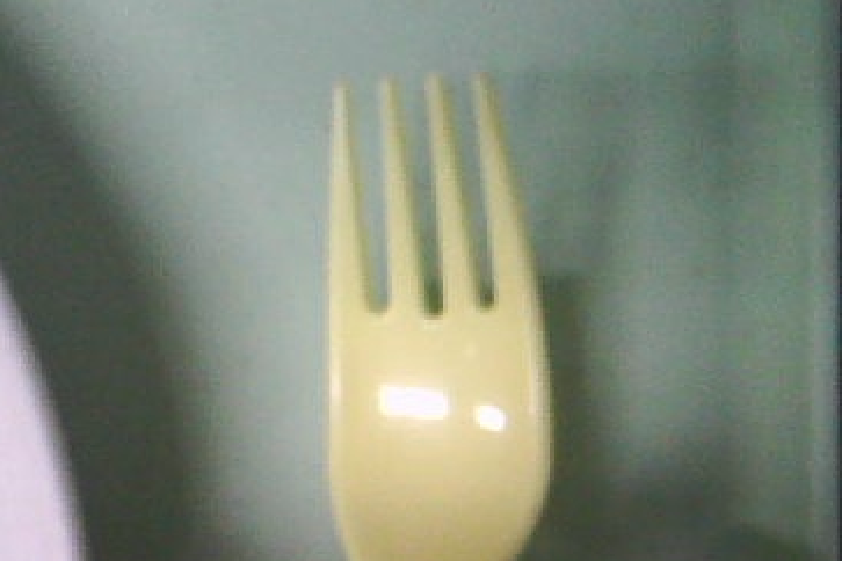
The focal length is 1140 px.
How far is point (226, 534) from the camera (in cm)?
14.3
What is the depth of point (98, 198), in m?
0.145
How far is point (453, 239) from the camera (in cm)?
11.9
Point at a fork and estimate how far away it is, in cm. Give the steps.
Pixel: (439, 390)
Edge pixels: (342, 537), (527, 537)
Size in pixels = 527 − 342 = 185 px
Physical size ≈ 1.9 cm
Distance from the camera = focal length × physical size ÷ size in pixels = 1140 × 1.9 ÷ 185 = 11.7 cm
